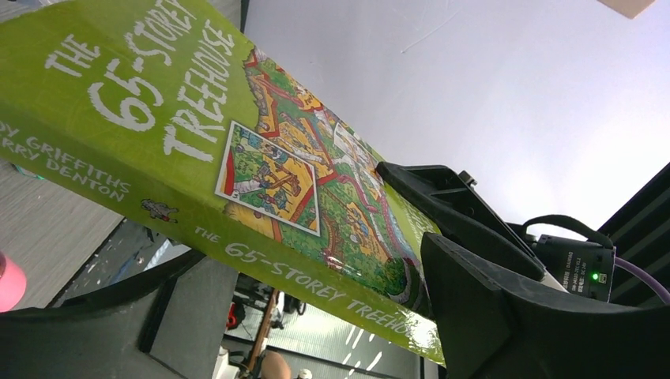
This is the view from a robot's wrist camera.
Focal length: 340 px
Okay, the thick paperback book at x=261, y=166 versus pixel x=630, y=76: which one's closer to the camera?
the thick paperback book at x=261, y=166
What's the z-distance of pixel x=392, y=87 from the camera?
~0.705 metres
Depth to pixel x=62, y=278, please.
~0.333 metres
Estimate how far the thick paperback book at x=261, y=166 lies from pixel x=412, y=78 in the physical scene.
~0.636 metres
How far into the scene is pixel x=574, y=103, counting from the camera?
~0.656 metres
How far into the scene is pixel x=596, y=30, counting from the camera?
~0.576 metres
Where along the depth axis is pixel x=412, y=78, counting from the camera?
~0.687 metres
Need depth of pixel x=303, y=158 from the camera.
~0.142 metres
